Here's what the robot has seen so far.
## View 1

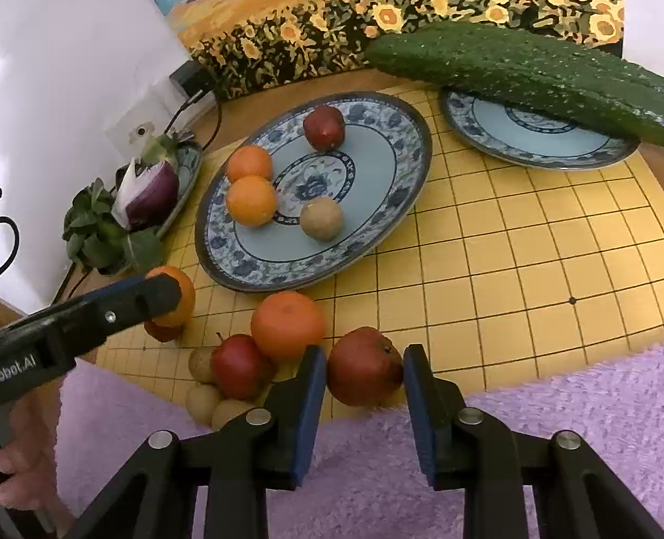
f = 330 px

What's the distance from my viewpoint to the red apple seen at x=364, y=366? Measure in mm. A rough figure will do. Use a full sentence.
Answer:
The image puts the red apple seen at x=364, y=366 at a depth of 118 millimeters.
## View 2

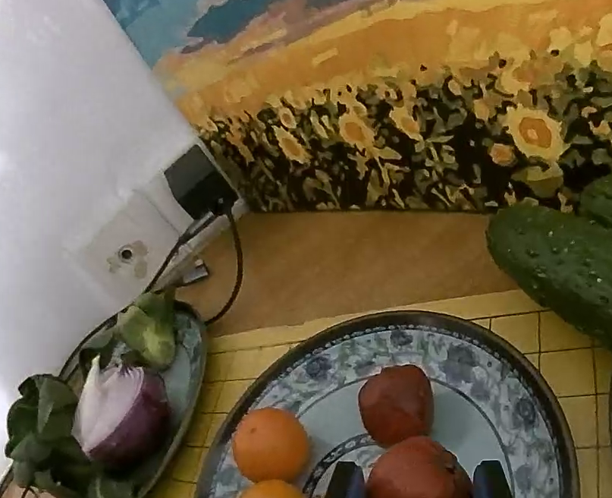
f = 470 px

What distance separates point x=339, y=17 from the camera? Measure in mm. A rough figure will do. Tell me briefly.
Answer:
The scene depth at point x=339, y=17 is 220 millimeters.
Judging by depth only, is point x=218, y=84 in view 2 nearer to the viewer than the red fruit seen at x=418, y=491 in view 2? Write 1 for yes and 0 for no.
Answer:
0
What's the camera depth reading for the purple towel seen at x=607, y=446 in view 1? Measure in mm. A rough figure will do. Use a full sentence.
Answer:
The purple towel seen at x=607, y=446 in view 1 lies at roughly 78 millimeters from the camera.
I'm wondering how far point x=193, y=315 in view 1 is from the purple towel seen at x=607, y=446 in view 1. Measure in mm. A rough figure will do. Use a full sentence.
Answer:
The vector from the purple towel seen at x=607, y=446 in view 1 to point x=193, y=315 in view 1 has a length of 245 millimeters.
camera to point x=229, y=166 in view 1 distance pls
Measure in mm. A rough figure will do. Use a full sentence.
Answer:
The distance from the camera to point x=229, y=166 in view 1 is 225 millimeters.
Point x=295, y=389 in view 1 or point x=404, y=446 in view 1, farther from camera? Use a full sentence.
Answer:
Of the two, point x=295, y=389 in view 1 and point x=404, y=446 in view 1, the farther is point x=404, y=446 in view 1.
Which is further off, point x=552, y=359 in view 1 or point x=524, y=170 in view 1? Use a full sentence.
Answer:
Between point x=552, y=359 in view 1 and point x=524, y=170 in view 1, the more distant from the lens is point x=524, y=170 in view 1.
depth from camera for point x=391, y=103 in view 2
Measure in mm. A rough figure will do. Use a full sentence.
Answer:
Point x=391, y=103 in view 2 lies at roughly 244 millimeters from the camera.
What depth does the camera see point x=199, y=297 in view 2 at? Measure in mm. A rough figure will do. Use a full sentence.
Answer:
Point x=199, y=297 in view 2 lies at roughly 378 millimeters from the camera.
